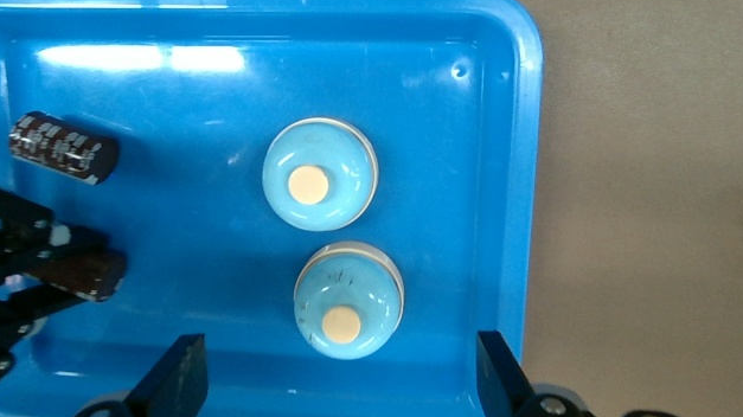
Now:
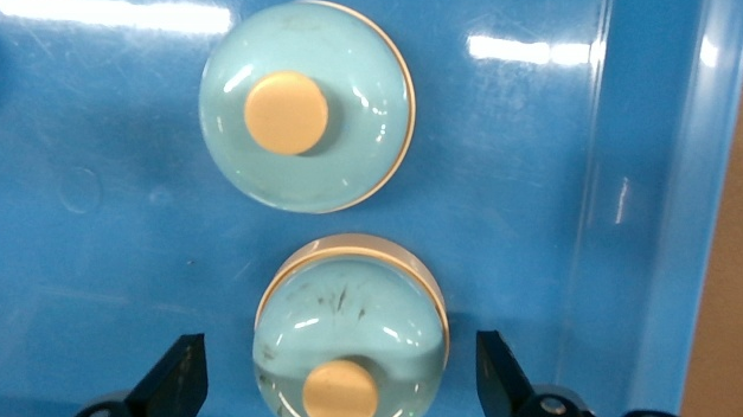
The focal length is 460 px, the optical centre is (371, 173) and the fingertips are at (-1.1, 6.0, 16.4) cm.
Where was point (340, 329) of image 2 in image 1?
[339, 291]
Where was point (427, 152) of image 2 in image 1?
[386, 193]
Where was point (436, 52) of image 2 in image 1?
[388, 138]
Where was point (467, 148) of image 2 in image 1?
[408, 190]
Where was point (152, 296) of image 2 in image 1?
[233, 281]
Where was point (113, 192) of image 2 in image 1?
[209, 222]
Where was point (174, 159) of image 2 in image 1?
[244, 203]
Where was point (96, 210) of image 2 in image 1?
[200, 233]
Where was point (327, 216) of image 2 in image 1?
[332, 231]
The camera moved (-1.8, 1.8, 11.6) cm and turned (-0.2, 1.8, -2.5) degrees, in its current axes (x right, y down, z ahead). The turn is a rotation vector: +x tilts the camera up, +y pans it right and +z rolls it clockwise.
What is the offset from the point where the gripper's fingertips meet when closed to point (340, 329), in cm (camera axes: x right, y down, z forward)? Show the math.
Same point in image 1: (339, 291)
Lens distortion: small
Corrected for the turn = (339, 291) rotated by (0.2, -1.8, 2.5) degrees = (319, 288)
Parallax in y = 288 - 329 = -41 px
Pixels from centre = 288 - 173 = 115 px
Depth = (focal length * move down - pixels from centre * move ahead) / parallax = (460 * 1.8 - 115 * 11.6) / (-41) = (828 - 1334) / (-41) = -506 / (-41) = 12.3 cm
Right of the camera = (x - centre x) * depth / focal length = (340 - 371) * 12.3 / 460 = -0.8 cm
Down from the camera = (y - centre y) * depth / focal length = (329 - 173) * 12.3 / 460 = 4.2 cm
Offset = (right, down, depth) - fingertips = (-0.8, 4.2, 12.3) - (-1.1, 6.0, 16.4) = (0.3, -1.8, -4.1) cm
Would the fingertips close on that exact spot? no
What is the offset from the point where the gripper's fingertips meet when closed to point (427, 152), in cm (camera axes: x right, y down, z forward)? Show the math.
Same point in image 1: (386, 193)
Lens distortion: small
Corrected for the turn = (386, 193) rotated by (0.2, -1.8, 2.5) degrees = (371, 192)
Parallax in x = 371 - 427 = -56 px
Pixels from centre = 371 - 371 = 0 px
Depth = (focal length * move right - pixels from centre * move ahead) / parallax = (460 * (-1.8) - 0 * 11.6) / (-56) = (-828 - 0) / (-56) = -828 / (-56) = 14.8 cm
Right of the camera = (x - centre x) * depth / focal length = (427 - 371) * 14.8 / 460 = 1.8 cm
Down from the camera = (y - centre y) * depth / focal length = (152 - 173) * 14.8 / 460 = -0.7 cm
Offset = (right, down, depth) - fingertips = (1.8, -0.7, 14.8) - (-1.1, 6.0, 16.4) = (2.9, -6.7, -1.6) cm
Would the fingertips close on that exact spot? no
